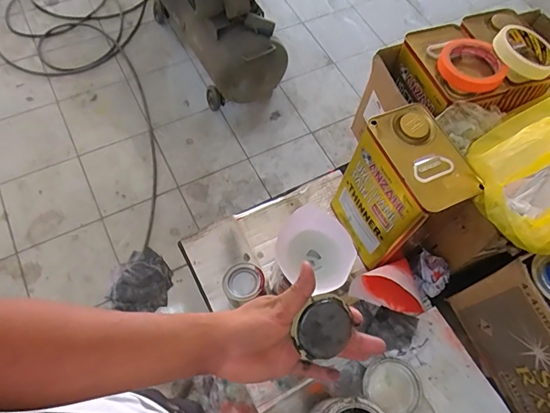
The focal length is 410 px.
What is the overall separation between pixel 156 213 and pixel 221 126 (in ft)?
1.446

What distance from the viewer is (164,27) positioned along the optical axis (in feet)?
6.032

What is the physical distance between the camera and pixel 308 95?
6.000 feet

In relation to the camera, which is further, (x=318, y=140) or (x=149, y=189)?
(x=318, y=140)

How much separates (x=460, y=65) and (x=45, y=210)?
4.572 ft

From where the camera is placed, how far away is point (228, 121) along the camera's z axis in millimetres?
1665

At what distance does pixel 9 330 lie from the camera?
33.7 cm

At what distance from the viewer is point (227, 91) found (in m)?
1.483

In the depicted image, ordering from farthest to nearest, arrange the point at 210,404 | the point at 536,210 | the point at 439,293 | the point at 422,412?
the point at 210,404 > the point at 439,293 > the point at 422,412 > the point at 536,210

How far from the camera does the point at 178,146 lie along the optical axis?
162.9 cm

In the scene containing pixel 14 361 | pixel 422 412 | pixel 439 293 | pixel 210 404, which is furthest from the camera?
pixel 210 404

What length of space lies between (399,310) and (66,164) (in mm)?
1371

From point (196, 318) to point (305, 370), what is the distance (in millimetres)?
136

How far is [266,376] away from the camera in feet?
1.353

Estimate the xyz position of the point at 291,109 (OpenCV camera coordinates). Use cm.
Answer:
(7.2, -42.1, 176.7)

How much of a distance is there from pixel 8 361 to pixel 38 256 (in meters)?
1.202

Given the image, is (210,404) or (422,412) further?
(210,404)

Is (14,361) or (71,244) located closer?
(14,361)

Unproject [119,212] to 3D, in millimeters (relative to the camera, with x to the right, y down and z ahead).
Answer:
(-566, 23, 1482)

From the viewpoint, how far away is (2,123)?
61.31 inches

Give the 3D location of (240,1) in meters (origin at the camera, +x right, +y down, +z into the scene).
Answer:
(-0.113, -0.661, 1.317)

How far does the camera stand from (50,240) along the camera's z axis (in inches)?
55.28

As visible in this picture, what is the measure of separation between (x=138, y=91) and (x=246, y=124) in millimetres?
480
